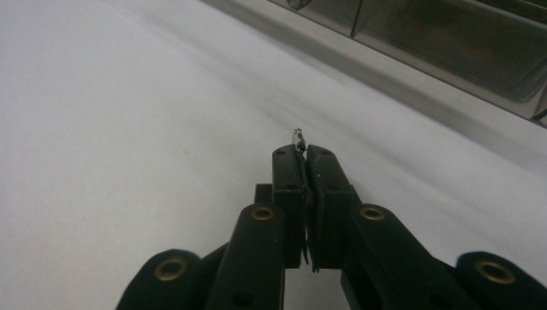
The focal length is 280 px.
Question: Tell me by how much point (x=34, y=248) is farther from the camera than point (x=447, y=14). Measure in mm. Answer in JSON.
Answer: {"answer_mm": 33}

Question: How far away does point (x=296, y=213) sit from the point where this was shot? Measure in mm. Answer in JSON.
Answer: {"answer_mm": 79}

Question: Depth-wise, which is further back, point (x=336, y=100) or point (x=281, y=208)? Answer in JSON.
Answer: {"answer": "point (x=336, y=100)"}

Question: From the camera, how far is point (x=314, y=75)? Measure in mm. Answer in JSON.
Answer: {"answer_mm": 161}

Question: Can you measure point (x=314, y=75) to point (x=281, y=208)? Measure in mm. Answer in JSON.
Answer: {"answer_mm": 104}

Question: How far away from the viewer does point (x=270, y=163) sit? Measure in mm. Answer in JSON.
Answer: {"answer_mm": 137}

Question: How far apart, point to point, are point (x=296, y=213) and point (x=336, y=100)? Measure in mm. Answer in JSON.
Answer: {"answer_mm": 92}

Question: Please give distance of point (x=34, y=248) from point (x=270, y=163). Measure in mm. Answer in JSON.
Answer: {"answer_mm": 111}

